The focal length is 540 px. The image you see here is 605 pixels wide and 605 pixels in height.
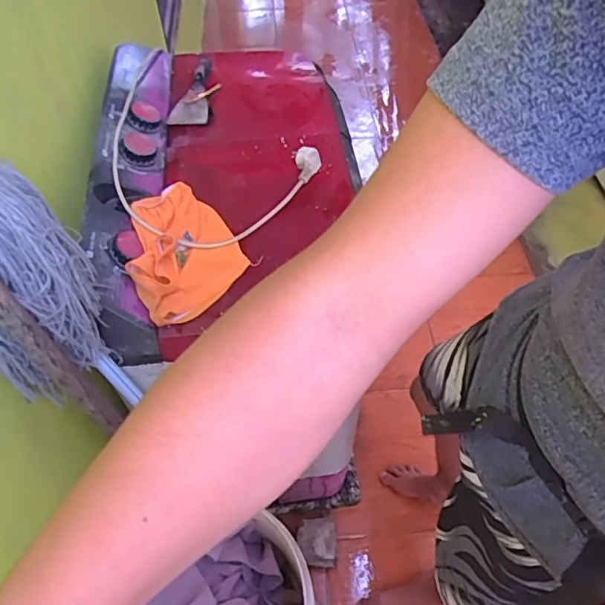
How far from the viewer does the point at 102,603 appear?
0.215 meters

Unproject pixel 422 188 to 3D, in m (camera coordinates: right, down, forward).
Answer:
(0.049, -0.046, 0.219)

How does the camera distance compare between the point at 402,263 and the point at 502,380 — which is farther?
the point at 502,380

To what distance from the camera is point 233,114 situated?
39.85 inches

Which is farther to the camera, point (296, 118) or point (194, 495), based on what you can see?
point (296, 118)

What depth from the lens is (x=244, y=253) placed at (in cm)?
78.7

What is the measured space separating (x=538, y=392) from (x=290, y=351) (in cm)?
29.8

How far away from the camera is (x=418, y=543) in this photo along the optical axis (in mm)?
1385

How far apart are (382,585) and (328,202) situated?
3.302 ft

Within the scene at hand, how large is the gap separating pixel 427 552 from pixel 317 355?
52.52 inches

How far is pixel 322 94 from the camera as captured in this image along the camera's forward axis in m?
1.072

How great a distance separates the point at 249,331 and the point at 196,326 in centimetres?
51.1

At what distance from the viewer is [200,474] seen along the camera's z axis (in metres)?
0.222

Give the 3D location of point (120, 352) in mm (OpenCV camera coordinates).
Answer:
(-241, 67, 719)

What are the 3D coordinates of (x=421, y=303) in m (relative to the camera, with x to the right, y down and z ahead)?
(0.052, 0.000, 0.235)

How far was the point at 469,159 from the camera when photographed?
212 mm

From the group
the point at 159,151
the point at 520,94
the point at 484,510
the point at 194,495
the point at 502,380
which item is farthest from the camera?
the point at 159,151

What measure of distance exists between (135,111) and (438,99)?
33.54 inches

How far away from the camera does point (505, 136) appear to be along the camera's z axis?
20.7cm

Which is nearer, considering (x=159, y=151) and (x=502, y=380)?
(x=502, y=380)

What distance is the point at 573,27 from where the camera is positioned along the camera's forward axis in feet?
0.627

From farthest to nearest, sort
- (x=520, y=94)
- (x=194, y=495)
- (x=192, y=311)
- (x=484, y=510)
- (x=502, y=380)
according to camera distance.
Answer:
(x=192, y=311)
(x=484, y=510)
(x=502, y=380)
(x=194, y=495)
(x=520, y=94)

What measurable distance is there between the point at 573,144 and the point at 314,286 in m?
0.116
